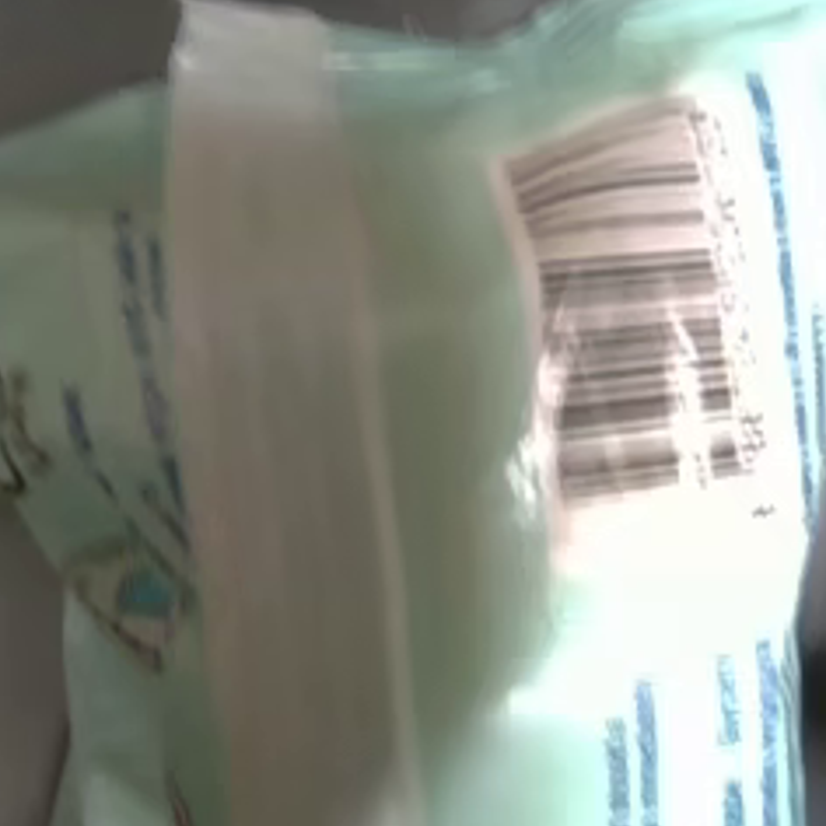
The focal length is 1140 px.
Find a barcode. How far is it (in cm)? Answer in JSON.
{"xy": [617, 201], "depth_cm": 6.6}
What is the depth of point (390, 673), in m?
0.07
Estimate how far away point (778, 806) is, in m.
0.07
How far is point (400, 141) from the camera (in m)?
0.07
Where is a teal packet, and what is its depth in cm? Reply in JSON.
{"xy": [362, 320], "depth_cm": 6.5}
